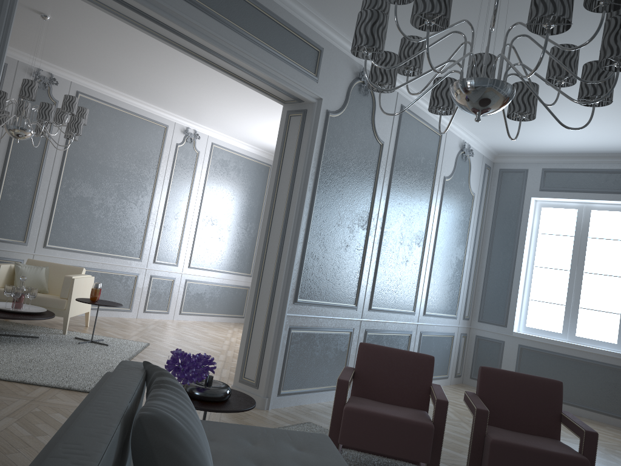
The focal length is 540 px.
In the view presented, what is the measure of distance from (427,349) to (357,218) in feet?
6.43

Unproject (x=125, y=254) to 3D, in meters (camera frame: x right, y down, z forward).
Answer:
(-2.36, 0.39, 6.85)

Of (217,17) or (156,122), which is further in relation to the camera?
(156,122)

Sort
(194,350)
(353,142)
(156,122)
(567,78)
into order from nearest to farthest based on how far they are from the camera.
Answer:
(567,78)
(353,142)
(194,350)
(156,122)

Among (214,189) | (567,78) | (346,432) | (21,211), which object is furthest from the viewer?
(214,189)

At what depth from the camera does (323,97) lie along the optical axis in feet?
12.8

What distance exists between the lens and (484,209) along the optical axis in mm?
6397

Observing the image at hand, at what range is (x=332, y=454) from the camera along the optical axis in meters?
1.89

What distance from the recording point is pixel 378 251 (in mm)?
4660

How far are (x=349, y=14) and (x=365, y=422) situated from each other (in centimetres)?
259

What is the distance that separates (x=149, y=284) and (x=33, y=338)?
252cm

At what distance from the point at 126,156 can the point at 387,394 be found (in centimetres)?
494

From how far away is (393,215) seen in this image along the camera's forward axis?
15.8 ft

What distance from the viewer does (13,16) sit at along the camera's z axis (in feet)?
7.55

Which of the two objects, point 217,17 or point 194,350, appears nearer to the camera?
point 217,17

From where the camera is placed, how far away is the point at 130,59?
5.31 metres

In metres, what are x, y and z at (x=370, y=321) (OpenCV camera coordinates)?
(0.52, 0.85, 4.65)

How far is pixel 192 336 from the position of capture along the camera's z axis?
635 centimetres

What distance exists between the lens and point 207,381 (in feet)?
7.47

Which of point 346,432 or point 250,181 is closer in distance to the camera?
point 346,432

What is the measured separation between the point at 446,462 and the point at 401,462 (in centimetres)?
36

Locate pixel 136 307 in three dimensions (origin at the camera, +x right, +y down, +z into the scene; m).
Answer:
(-2.28, 1.09, 7.03)

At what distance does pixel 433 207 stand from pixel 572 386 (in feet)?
7.80
